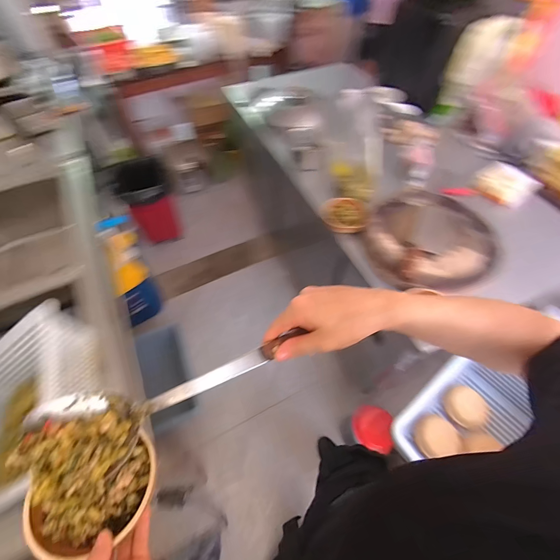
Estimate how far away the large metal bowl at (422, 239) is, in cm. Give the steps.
Endpoints: (361, 241), (498, 241)
True size ≈ 36.6 cm
Apparent size = 498 - 361 = 137 px
Focal length ≈ 290 px
Depth = focal length * true size / apparent size = 290 * 36.6 / 137 = 77.5 cm
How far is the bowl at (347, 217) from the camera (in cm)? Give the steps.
Endpoints: (321, 215), (367, 215)
True size ≈ 13.1 cm
Apparent size = 367 - 321 = 46 px
Depth = focal length * true size / apparent size = 290 * 13.1 / 46 = 82.6 cm
